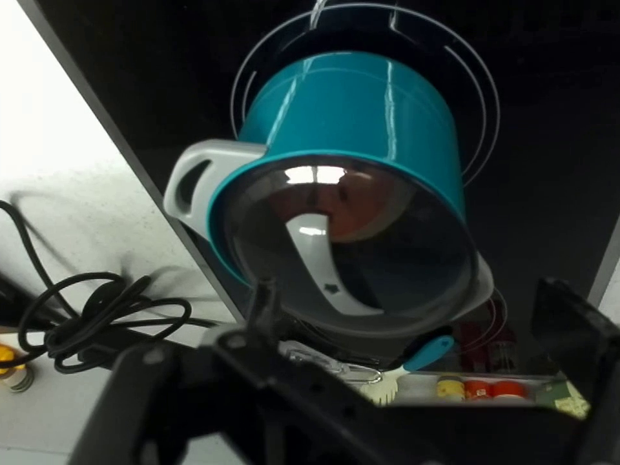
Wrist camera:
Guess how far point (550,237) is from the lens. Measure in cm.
30.1
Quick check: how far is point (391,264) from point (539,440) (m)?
0.111
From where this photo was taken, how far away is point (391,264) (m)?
0.193
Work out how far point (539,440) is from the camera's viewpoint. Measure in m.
0.086
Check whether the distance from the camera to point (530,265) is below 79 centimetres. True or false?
True.
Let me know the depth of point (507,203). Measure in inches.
11.1
